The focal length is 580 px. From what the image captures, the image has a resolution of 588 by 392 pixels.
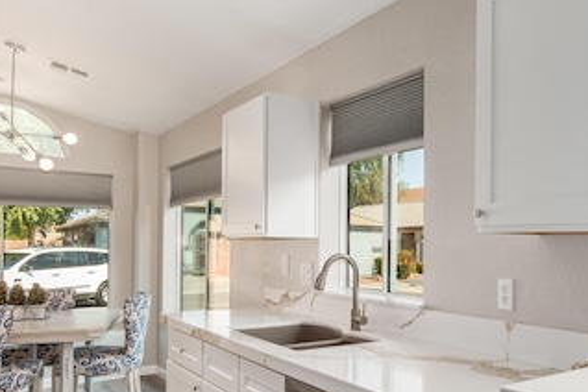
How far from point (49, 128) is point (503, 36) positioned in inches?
214

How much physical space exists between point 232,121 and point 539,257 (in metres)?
2.17

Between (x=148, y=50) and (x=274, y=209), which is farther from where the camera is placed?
(x=148, y=50)

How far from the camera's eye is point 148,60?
4196mm

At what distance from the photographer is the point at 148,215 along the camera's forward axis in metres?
6.16

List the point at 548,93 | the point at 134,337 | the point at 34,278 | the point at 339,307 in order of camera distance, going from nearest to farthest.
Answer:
the point at 548,93
the point at 339,307
the point at 134,337
the point at 34,278

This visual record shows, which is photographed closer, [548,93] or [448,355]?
[548,93]

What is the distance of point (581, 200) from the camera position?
4.31 feet

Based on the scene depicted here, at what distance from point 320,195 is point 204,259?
2739 mm

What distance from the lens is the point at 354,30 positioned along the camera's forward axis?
2.95 metres

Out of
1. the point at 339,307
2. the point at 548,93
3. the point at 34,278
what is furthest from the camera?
the point at 34,278

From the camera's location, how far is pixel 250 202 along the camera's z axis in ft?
10.7

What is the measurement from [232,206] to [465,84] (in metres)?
1.78

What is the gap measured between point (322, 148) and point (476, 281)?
1406 mm

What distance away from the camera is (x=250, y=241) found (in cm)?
414

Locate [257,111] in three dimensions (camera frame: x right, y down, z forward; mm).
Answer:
(-169, -440, 3184)

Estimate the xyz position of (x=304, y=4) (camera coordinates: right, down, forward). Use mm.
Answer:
(68, -918, 2886)

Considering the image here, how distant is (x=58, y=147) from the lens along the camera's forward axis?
6.19 m

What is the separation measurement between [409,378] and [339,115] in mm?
1793

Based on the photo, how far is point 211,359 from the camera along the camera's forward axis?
271 centimetres

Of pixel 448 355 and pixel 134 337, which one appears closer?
pixel 448 355

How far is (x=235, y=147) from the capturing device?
3.48 m

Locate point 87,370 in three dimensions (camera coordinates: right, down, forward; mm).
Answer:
(-1475, 1299, 4564)
